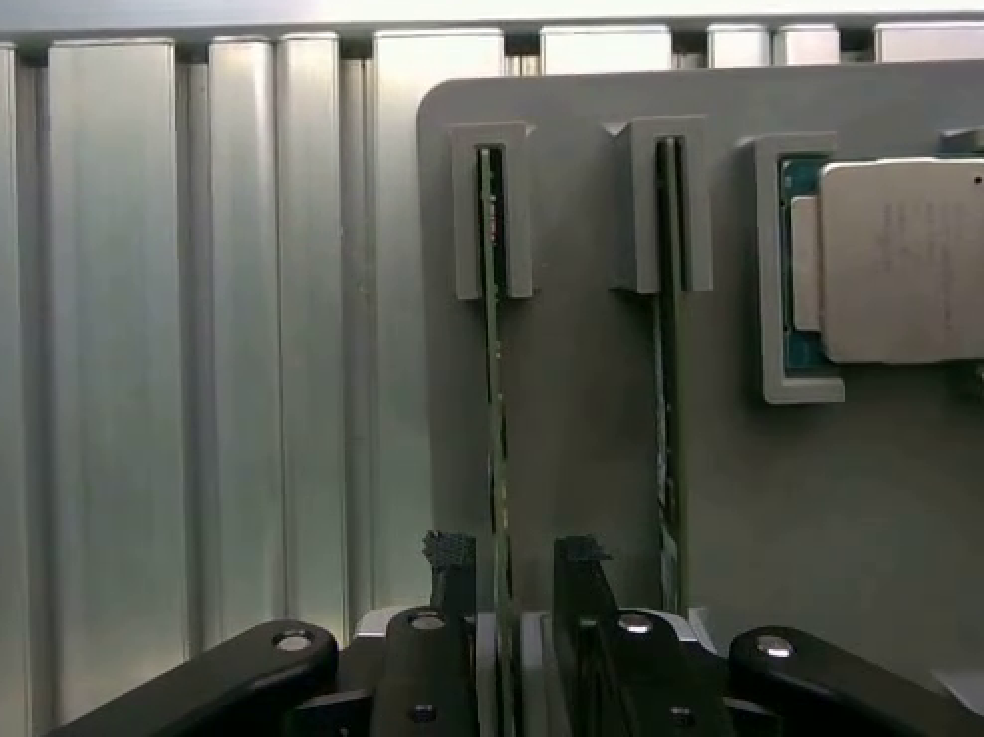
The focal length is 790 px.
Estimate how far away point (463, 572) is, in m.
0.127
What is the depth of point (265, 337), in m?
0.189
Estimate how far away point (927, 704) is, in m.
0.086
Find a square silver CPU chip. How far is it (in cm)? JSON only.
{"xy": [909, 228], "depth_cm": 16.4}
